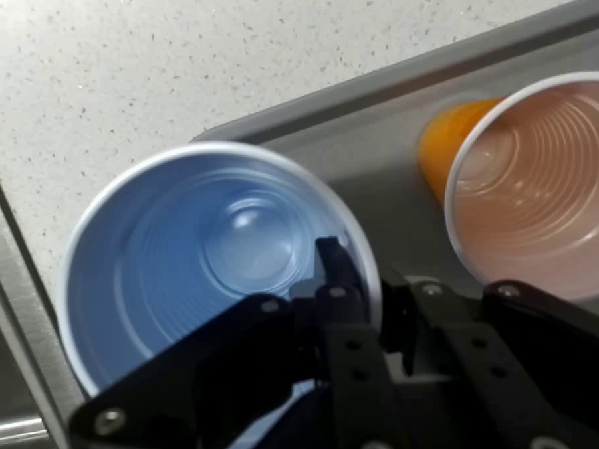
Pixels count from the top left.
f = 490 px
<question>Distance from camera: which is greater, point 360,386 or point 42,6?</question>
<answer>Point 42,6</answer>
<question>Estimate depth: point 362,109. A rough figure will do.</question>
<answer>299 mm</answer>
<question>Estimate the camera's range to point 387,27. A rough figure will do.</question>
<answer>287 mm</answer>
<question>which of point 34,76 and point 331,248 does the camera see from farther away</question>
<answer>Point 34,76</answer>
<question>Point 360,386 to point 34,76, how far? A rough figure will do.</question>
<answer>294 mm</answer>
<question>Along the viewing direction, how far away is point 552,8? A rough figure will do.</question>
<answer>287 mm</answer>
